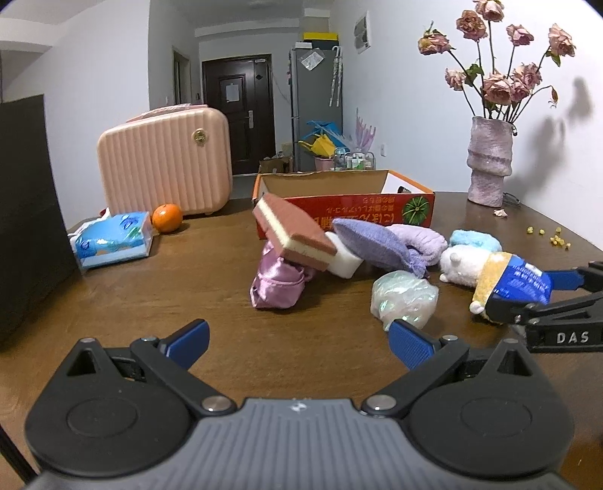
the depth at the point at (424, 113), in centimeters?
The depth is 124.7 cm.
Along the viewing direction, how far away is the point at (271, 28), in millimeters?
Roughly 3498 mm.
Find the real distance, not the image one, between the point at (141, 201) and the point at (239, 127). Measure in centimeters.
About 437.7 cm.
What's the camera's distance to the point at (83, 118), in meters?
It's roughly 2.043 m from the lens.
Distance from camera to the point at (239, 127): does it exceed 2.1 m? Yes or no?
Yes.
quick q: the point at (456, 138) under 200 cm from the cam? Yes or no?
Yes.
